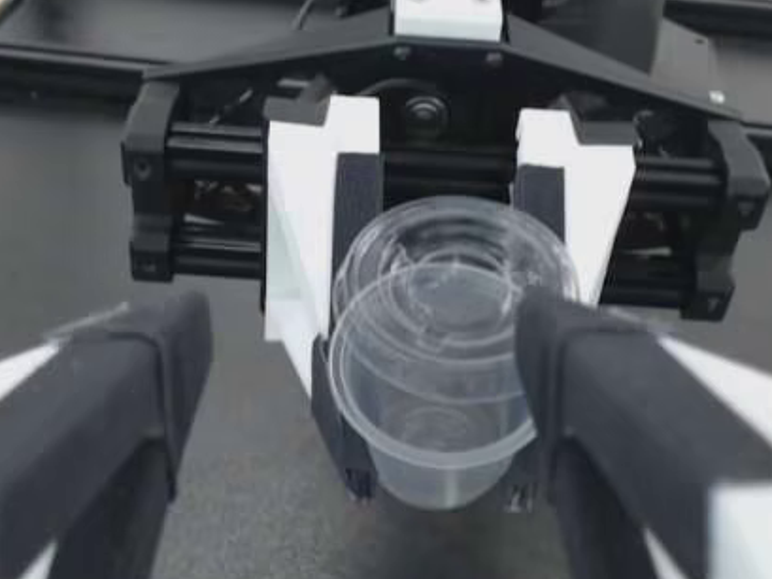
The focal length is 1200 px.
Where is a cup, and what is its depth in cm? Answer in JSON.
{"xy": [438, 359], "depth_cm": 21.3}
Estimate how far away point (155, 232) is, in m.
0.298
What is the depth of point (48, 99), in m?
0.664
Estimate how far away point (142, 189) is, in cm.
29.1
